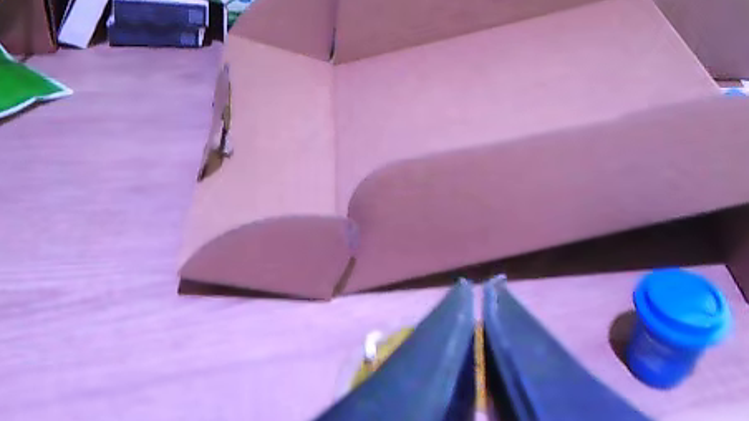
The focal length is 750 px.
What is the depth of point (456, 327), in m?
0.111
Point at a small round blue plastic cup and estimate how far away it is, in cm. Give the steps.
Position in the image: (681, 314)
Endpoints: (628, 366), (708, 282)
Size in pixels = √((708 − 628)² + (366 − 282)²) = 116 px
Actual size ≈ 4.8 cm
Distance from the camera = focal length × actual size ÷ size in pixels = 750 × 4.8 ÷ 116 = 31.0 cm
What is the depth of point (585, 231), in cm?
31.4
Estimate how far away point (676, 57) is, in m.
0.406
